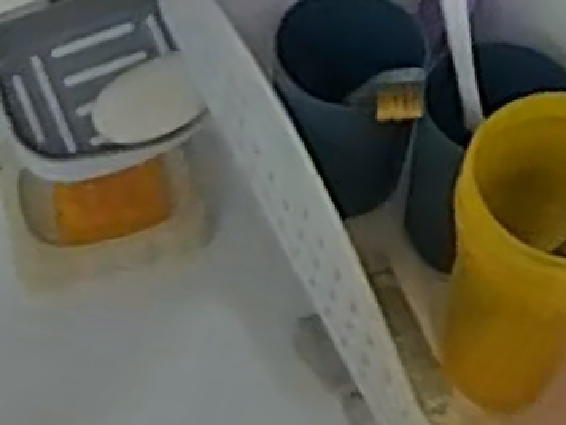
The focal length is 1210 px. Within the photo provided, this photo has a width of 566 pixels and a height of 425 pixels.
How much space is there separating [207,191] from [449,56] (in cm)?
28.6

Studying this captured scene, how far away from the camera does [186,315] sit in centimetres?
83.7

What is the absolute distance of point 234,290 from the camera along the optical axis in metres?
0.826

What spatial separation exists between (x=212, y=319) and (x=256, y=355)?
0.146 ft

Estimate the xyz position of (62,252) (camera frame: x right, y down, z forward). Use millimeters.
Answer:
(-141, 25, 768)

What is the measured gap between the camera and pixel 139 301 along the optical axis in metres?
0.812

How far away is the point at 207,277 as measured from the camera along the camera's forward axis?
2.688 feet

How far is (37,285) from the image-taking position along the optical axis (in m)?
0.764

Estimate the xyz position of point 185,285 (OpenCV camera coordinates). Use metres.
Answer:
(-0.067, 0.049, 0.821)

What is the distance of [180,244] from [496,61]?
0.319 meters

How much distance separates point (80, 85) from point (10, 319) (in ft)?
0.638

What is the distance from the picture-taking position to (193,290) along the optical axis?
0.825 meters

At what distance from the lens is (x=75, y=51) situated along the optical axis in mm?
677

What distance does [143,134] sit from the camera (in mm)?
672

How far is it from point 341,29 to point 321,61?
0.016 m

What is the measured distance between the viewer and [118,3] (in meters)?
0.687

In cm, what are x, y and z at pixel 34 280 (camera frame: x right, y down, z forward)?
(-15.8, 4.3, 76.2)
